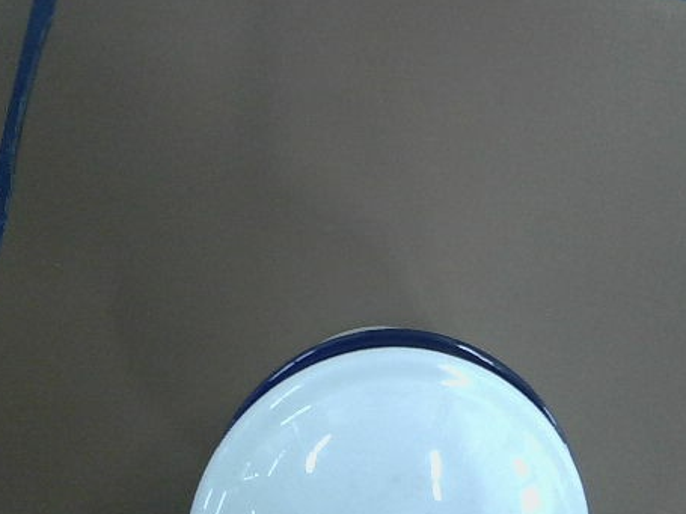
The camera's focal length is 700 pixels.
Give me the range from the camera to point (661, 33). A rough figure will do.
About 30 cm
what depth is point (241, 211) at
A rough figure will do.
About 30 cm
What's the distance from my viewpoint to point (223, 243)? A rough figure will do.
About 30 cm
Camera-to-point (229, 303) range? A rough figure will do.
About 30 cm
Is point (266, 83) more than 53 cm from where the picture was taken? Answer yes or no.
No
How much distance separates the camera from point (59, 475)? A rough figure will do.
About 30 cm
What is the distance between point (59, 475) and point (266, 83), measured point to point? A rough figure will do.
About 19 cm
